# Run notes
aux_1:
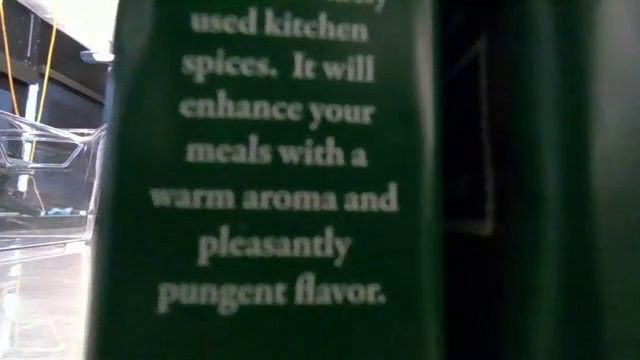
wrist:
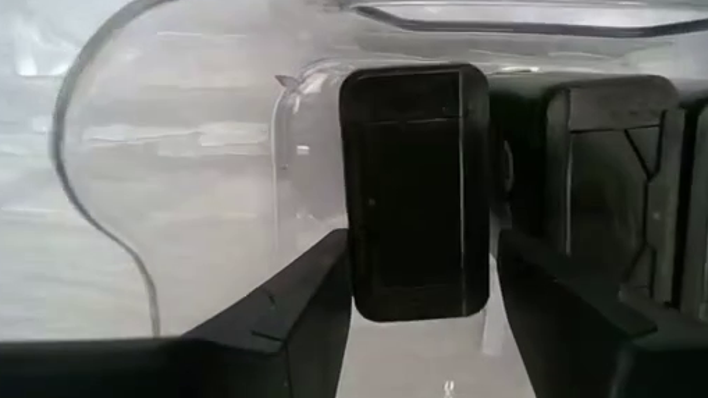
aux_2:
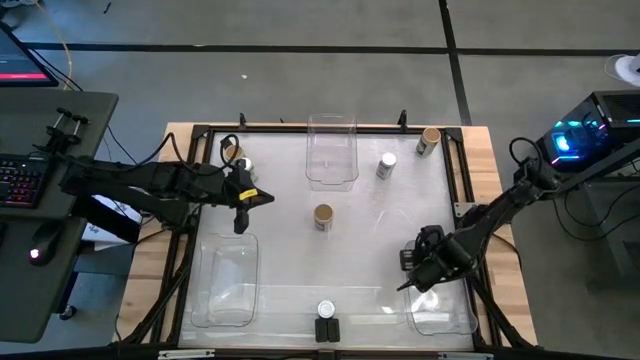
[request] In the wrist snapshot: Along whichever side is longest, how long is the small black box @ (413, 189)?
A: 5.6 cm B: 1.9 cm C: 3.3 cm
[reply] A
